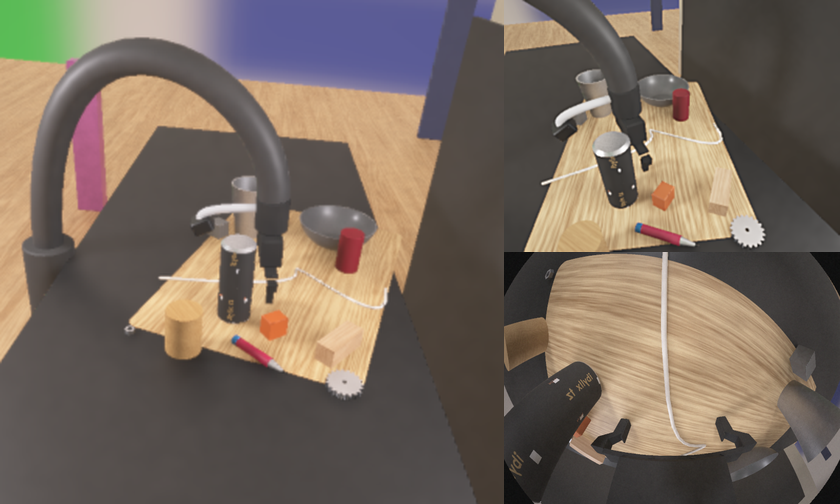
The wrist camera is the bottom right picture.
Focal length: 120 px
Input: Which sits closer to the camera, the bowl near column 749, row 460 or the can near column 562, row 420, in this frame?
Output: the can
Input: Which one is farther, camera-wise: the spot at pixel column 775, row 389 or the spot at pixel column 737, row 279?
Output: the spot at pixel column 775, row 389
Input: Distance of the block near column 798, row 362 from the lens?
Output: 7.8 centimeters
Input: From where this photo was taken, how far away is the spot at pixel column 725, row 269?
Output: 6.1 centimeters
Input: What is the depth value of the spot at pixel column 739, row 307?
Output: 7.6 centimeters
Input: hey which is further back, the spot at pixel column 561, row 319 or the spot at pixel column 754, row 423
Output: the spot at pixel column 754, row 423
